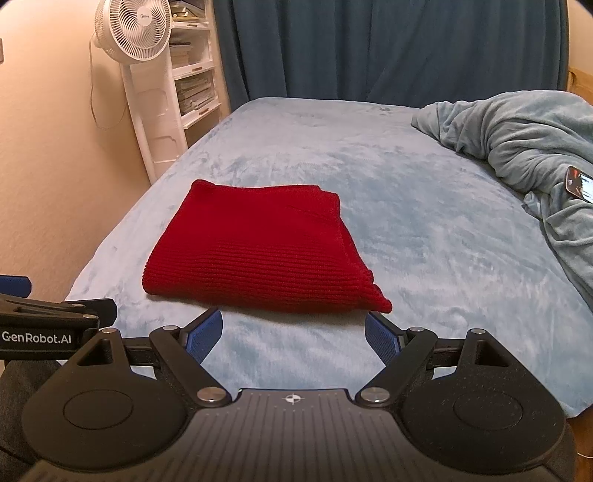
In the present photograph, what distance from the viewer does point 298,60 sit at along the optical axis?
3.916 feet

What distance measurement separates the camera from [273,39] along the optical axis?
1.119 metres

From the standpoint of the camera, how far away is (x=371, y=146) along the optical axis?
2.693 ft

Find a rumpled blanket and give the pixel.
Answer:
[519, 129]

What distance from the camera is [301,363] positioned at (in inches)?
12.37

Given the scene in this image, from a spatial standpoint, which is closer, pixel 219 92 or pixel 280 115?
pixel 280 115

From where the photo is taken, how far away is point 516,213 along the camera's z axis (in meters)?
0.540

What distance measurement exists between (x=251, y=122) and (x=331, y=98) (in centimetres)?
55.1

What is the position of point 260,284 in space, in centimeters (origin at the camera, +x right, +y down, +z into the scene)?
(-4.2, 4.1, 34.0)

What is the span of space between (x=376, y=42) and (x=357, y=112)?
463 mm

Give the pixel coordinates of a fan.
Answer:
(133, 29)

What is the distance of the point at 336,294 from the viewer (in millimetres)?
322

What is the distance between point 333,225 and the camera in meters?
0.399

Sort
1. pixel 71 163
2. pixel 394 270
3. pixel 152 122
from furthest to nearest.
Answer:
pixel 152 122
pixel 71 163
pixel 394 270

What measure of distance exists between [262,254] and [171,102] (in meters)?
1.008

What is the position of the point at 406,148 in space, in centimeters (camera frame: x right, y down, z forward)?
(37.2, -34.1, 82.7)

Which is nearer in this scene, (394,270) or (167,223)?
(394,270)

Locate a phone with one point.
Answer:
(580,184)

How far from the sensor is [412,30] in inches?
37.92

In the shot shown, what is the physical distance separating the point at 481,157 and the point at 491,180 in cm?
14.5
